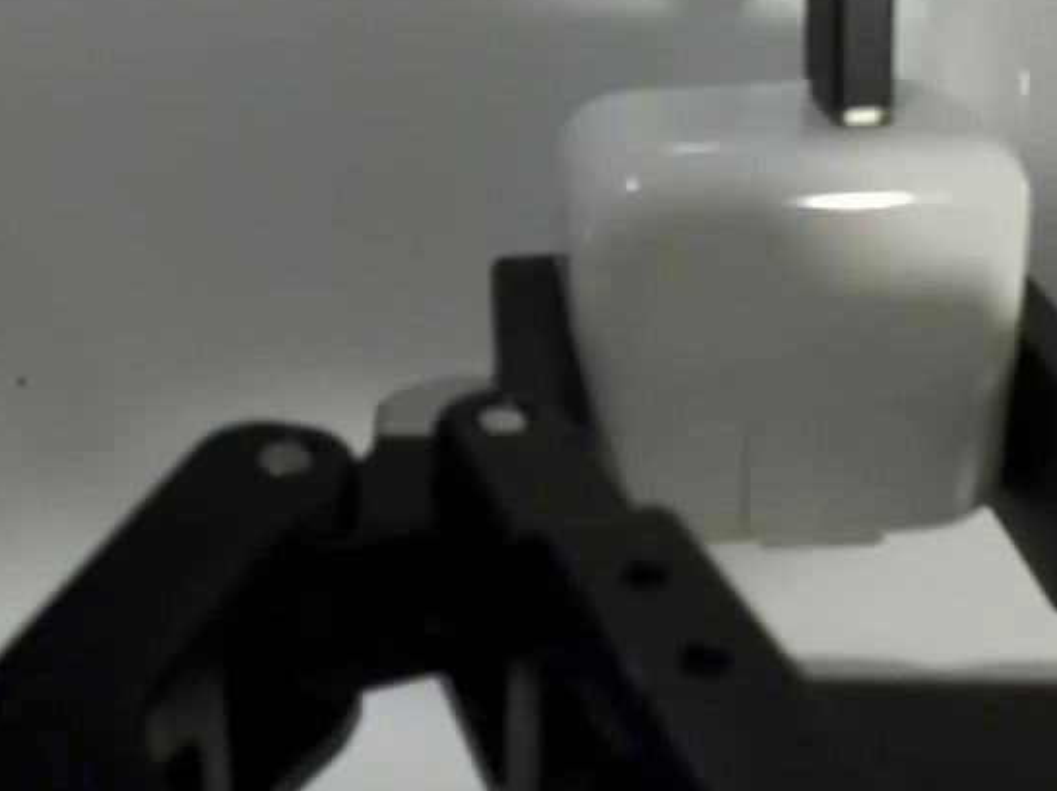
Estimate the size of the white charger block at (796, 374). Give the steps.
Actual size ≈ 5.1 cm
Opposite edges: (796, 80), (796, 547)
Size in pixels = 547 - 80 = 467 px
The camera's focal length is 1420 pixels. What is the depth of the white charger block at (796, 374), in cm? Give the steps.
Depth = focal length · actual size / size in pixels = 1420 · 5.1 / 467 = 15.5 cm
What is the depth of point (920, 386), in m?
0.149
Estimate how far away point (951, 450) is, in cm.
15.2
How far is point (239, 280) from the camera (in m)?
0.221
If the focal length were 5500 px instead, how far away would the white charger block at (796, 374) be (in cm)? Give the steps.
Depth = focal length · actual size / size in pixels = 5500 · 5.1 / 467 = 60.1 cm
